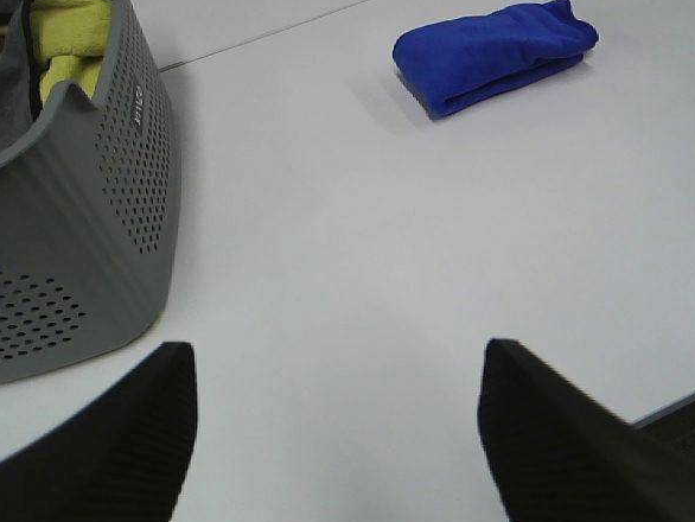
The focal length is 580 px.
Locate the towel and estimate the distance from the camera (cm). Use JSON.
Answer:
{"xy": [496, 56], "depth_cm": 53.0}

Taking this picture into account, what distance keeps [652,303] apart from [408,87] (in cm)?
31.5

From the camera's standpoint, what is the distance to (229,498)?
37.0 cm

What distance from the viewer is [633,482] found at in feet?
0.238

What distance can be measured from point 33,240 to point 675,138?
495 mm

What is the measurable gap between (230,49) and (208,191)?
0.243m

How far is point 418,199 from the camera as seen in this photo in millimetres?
498

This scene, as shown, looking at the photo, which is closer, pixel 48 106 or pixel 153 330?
pixel 48 106

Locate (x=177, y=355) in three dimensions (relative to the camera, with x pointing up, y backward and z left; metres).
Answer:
(-0.017, -0.107, 0.031)

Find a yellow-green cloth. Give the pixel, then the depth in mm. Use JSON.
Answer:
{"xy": [68, 34], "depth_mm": 480}

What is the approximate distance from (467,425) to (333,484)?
0.091 metres

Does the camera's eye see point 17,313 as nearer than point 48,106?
No

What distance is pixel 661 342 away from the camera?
39.2cm

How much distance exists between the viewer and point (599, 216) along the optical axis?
46.1 centimetres

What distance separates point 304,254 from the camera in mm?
480

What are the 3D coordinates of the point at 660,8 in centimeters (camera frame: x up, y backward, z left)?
(26.7, -61.7, -33.0)

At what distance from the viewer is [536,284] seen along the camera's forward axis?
43.1cm

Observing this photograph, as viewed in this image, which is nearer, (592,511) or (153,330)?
(592,511)

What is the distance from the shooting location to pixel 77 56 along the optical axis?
482 millimetres
